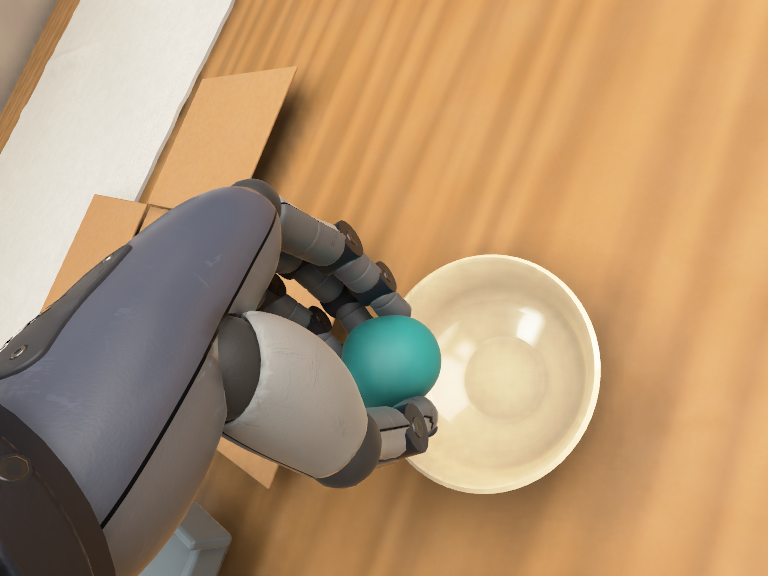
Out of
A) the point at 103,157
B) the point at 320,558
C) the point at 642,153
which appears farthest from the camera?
the point at 103,157

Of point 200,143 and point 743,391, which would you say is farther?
point 200,143

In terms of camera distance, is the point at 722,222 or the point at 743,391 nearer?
the point at 743,391

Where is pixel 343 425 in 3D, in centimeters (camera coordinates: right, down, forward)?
(-1.0, 3.2, 11.2)

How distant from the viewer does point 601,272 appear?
0.246m

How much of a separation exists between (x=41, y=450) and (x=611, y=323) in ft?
0.767

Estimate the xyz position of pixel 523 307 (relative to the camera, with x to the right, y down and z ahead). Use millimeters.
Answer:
(73, 10, 247)

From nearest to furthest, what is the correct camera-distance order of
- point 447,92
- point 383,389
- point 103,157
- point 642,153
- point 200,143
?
point 383,389 < point 642,153 < point 447,92 < point 200,143 < point 103,157

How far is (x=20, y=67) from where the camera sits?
1.173m

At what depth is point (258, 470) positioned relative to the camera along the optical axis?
0.297 metres

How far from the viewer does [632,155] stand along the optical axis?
0.838ft

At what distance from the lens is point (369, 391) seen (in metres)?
0.176

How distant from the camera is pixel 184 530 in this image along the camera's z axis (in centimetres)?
25.6

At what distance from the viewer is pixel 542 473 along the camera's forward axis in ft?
0.621

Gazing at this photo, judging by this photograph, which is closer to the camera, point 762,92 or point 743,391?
point 743,391

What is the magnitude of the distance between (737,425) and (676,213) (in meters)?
0.101

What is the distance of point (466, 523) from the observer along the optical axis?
245 mm

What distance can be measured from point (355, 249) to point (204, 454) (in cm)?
10.6

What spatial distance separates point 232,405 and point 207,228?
41 mm

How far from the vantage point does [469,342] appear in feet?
0.868

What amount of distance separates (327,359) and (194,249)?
0.038m

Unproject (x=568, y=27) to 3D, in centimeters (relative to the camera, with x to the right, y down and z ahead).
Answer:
(11.8, -16.7, 30.4)

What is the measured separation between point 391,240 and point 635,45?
0.185m
